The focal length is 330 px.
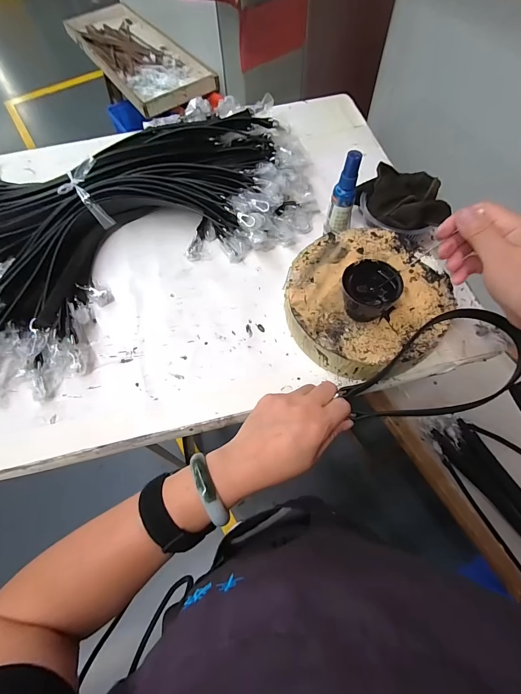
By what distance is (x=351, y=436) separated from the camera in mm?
1249

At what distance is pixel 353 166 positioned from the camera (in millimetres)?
417

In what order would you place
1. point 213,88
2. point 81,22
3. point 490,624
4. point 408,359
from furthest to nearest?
point 81,22
point 213,88
point 408,359
point 490,624

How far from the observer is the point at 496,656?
16.6 cm

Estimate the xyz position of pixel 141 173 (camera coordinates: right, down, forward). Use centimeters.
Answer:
(-17.7, -25.7, 49.6)

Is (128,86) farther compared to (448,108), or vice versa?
(128,86)

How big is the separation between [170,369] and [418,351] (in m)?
0.300

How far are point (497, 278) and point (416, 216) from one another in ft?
0.621

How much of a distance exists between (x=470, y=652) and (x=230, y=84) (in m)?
1.197

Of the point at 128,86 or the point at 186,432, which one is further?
the point at 128,86

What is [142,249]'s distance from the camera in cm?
51.8

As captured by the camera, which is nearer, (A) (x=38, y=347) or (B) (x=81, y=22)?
(A) (x=38, y=347)

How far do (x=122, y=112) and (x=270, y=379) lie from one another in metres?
2.412

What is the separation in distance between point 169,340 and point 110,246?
0.197m

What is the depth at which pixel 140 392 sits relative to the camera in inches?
16.56

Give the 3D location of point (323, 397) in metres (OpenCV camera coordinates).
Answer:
(0.060, 0.047, 0.315)

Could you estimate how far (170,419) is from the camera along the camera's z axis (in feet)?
1.335

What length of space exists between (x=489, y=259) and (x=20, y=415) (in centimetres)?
52.9

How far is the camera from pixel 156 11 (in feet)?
6.303

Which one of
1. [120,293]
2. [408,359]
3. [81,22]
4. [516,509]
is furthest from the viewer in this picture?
[81,22]

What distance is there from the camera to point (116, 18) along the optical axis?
1894mm

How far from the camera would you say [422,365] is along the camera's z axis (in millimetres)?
419

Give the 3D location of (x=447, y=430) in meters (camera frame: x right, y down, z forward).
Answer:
(0.454, 0.201, 0.811)
